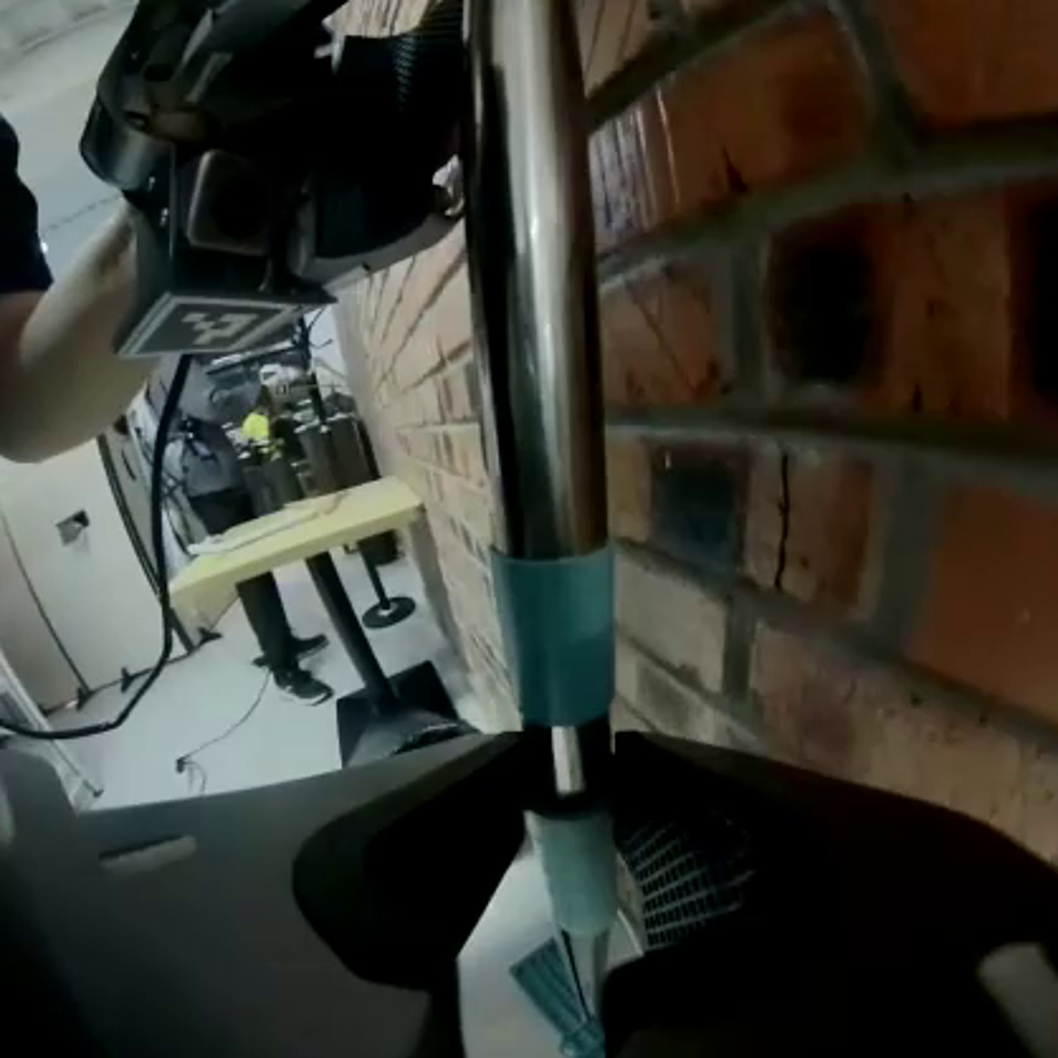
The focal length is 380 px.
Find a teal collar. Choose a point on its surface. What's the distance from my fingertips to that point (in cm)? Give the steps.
Where the fingertips would meet: at (543, 730), depth ≈ 10.7 cm
Teal collar: at (558, 631), depth ≈ 8.6 cm
Ahead = object depth - fingertip depth = 8.6 - 10.7 = -2.1 cm
Right of the fingertips ≈ 0.5 cm
Down from the fingertips ≈ -3.5 cm
Distance = sqrt(ahead^2 + right^2 + down^2) = sqrt((-2.1)^2 + 0.5^2 + (-3.5)^2) = 4.1 cm
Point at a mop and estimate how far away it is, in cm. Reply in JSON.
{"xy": [532, 292], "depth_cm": 6.4}
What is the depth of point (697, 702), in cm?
16.8
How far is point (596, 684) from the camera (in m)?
0.092
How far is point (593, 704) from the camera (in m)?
0.093
